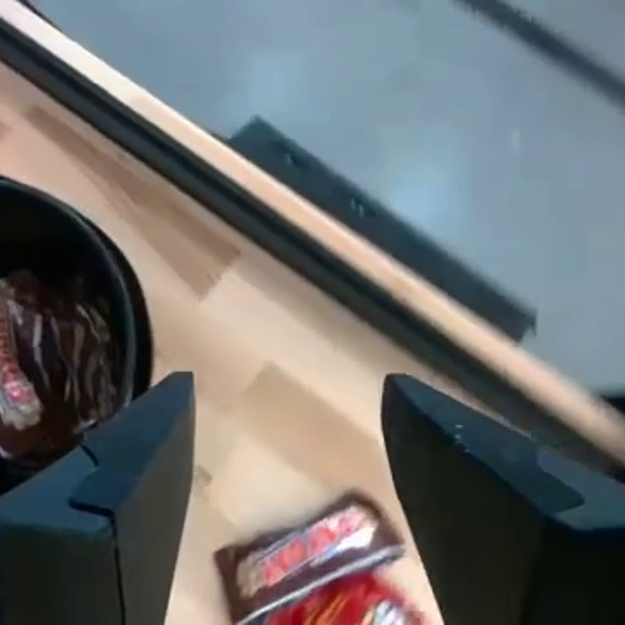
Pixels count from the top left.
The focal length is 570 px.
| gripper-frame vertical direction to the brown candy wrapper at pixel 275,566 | down |
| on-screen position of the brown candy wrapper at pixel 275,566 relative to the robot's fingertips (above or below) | below |
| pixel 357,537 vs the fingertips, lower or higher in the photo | lower |
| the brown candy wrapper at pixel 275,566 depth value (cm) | 29.1 |
